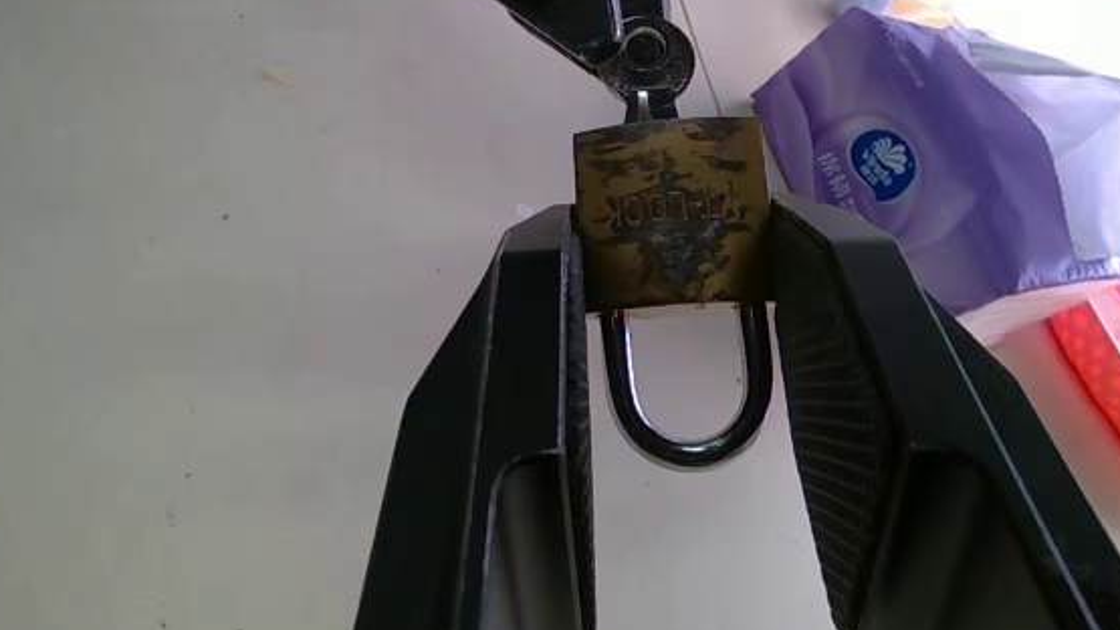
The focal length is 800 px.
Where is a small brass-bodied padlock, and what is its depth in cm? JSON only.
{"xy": [673, 194], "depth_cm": 9.6}
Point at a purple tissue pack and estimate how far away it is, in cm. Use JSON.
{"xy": [888, 128], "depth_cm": 26.5}
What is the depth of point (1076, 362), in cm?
31.6
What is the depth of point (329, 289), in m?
0.189
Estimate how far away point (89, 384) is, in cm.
15.2
